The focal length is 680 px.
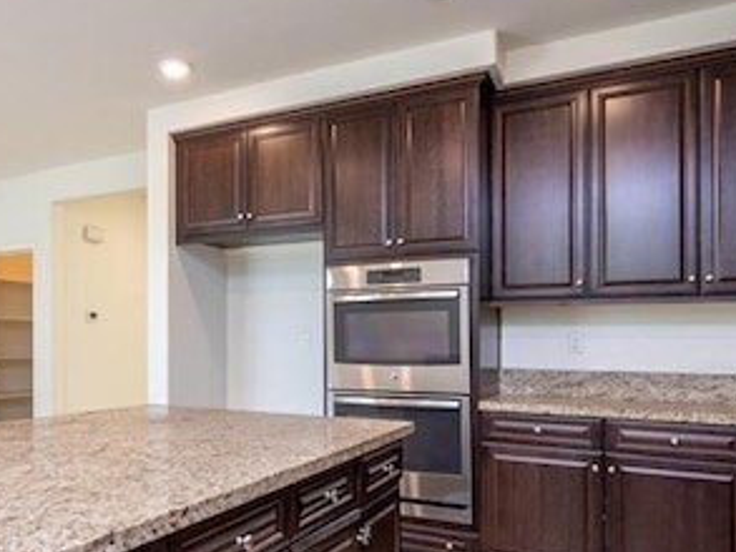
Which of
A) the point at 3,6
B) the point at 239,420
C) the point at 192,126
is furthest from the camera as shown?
the point at 192,126

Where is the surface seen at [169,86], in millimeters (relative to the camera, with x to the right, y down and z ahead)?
(-1148, -1071, 3919)

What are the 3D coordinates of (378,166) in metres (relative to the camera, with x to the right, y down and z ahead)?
(0.01, -0.53, 3.68)

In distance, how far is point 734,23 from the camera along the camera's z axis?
139 inches

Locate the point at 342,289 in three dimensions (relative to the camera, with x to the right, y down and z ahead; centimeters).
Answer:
(-15, 9, 367)

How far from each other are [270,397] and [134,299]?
245cm

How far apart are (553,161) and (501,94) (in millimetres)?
437

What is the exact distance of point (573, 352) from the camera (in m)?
3.92

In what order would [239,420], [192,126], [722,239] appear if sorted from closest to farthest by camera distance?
[239,420] → [722,239] → [192,126]

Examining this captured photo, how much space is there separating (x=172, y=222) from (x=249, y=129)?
2.33ft

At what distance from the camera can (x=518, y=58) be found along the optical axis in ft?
12.5

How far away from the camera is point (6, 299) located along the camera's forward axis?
23.8 ft

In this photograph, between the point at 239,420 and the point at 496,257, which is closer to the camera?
the point at 239,420

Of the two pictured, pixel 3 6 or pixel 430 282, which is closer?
pixel 3 6

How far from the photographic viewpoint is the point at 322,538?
1.67m

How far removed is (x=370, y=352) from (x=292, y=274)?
41.2 inches

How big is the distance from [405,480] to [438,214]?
134 cm

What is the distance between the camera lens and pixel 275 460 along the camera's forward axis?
1543 millimetres

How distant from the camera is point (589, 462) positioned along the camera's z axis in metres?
3.25

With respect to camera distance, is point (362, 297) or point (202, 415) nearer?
point (202, 415)

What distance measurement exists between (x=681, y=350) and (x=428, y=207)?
4.72ft

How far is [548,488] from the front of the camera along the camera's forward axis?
330 cm

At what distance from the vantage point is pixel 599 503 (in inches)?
127
